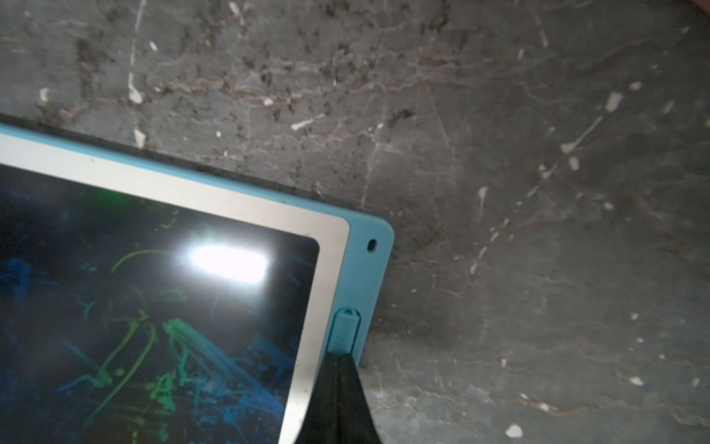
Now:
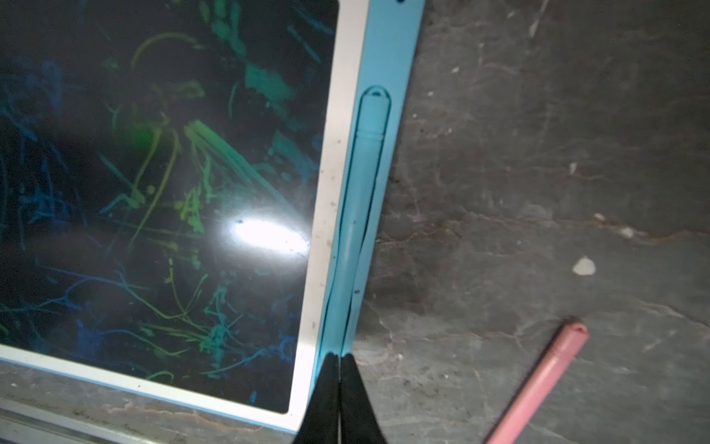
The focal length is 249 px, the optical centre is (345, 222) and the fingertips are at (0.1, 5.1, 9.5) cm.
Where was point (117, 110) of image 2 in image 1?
[90, 305]
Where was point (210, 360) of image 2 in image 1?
out of view
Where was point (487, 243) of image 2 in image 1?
[439, 414]
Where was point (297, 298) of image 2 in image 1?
out of view
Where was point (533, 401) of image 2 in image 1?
out of view
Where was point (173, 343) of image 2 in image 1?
out of view
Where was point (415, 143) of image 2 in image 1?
[380, 340]
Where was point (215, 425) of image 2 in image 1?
out of view
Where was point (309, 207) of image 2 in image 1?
[284, 392]
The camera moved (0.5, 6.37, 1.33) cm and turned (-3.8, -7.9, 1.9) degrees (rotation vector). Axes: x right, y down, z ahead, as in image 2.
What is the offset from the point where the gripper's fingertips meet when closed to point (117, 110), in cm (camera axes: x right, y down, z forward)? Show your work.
Same point in image 1: (90, 305)
Lens distortion: small
Without the rotation = (90, 305) rotated by (3.8, 7.9, -1.9) degrees = (158, 285)
Disparity in y = 285 - 110 = 175 px
Pixels from centre = 285 - 222 = 63 px
Depth = (focal length * move down - pixels from centre * move ahead) / disparity = (249 * 6.37 - 63 * 1.33) / 175 = (1586.13 - 83.79) / 175 = 1502.34 / 175 = 8.6 cm
Right of the camera ≈ -7.9 cm
Down from the camera ≈ -3.6 cm
Offset = (right, down, depth) - fingertips = (-7.9, -3.6, 8.6) - (0.1, 5.1, 9.5) = (-8.0, -8.7, -0.9) cm
Between the fingers? no
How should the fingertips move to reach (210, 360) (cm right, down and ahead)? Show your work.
Same point in image 1: out of view, so can't triangulate
Depth ≈ 12.5 cm
Right of the camera ≈ -6.8 cm
Down from the camera ≈ 6.5 cm
Offset = (right, down, depth) - fingertips = (-6.8, 6.5, 12.5) - (0.1, 5.1, 9.5) = (-6.9, 1.4, 3.0) cm
Between the fingers? no
